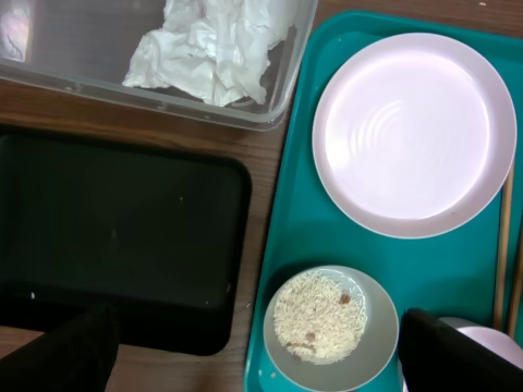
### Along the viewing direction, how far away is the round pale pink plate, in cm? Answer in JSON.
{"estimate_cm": 33.5}

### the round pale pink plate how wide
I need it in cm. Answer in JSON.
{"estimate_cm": 18.5}

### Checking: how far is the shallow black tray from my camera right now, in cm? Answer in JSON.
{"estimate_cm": 35.3}

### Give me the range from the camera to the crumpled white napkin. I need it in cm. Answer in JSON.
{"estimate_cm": 28.3}

